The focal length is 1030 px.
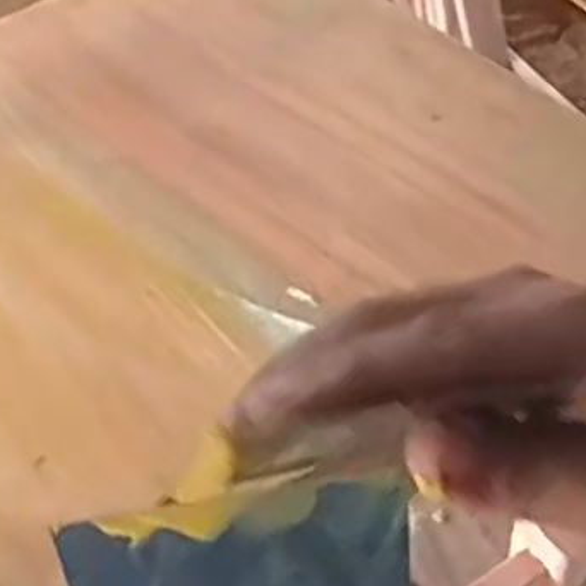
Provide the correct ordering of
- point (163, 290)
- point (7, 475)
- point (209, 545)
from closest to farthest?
point (209, 545) < point (7, 475) < point (163, 290)

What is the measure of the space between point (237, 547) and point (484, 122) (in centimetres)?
30.9

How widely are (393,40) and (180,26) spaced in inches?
5.43

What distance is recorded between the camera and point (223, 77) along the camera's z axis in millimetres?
597

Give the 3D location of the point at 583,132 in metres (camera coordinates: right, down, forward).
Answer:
(0.146, -0.080, 0.520)

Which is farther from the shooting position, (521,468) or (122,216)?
(122,216)

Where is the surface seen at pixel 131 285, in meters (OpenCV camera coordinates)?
(-0.075, -0.003, 0.480)

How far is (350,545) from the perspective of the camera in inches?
11.41

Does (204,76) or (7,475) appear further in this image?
(204,76)

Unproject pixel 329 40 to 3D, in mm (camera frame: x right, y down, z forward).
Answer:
(21, -144, 596)

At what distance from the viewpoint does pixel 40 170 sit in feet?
1.797

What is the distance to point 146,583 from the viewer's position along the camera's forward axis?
0.992 ft

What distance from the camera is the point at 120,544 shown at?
30.6 cm

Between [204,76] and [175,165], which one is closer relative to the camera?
[175,165]

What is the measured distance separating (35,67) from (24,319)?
21.1 cm

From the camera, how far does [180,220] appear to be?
0.508 meters

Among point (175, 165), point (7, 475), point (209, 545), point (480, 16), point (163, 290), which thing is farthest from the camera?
point (480, 16)

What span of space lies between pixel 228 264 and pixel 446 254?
0.101m

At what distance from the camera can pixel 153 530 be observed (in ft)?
0.992

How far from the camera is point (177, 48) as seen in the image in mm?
626

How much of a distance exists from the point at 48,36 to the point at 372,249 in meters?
0.288

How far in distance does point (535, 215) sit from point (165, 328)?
18.0 cm

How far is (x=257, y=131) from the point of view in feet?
1.822
